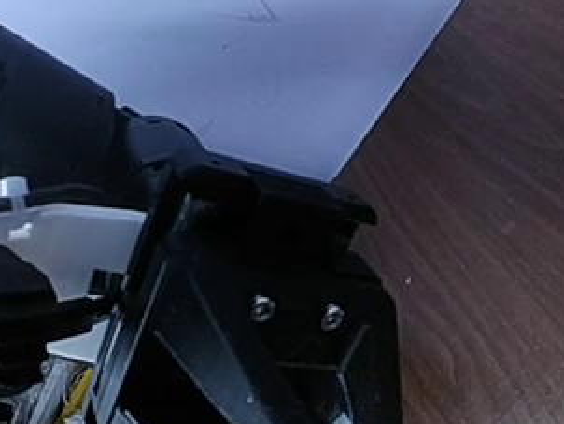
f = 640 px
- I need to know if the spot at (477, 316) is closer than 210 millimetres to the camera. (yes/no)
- no
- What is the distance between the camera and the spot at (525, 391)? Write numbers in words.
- four hundred two millimetres
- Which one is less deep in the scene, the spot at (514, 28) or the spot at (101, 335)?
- the spot at (101, 335)
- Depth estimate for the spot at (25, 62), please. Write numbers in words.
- two hundred five millimetres
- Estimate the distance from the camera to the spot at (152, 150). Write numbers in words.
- two hundred forty millimetres
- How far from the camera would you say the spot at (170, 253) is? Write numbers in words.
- one hundred fifty-four millimetres
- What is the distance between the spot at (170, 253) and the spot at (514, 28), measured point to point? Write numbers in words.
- five hundred three millimetres
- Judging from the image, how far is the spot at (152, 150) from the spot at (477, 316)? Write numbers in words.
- three hundred eighteen millimetres
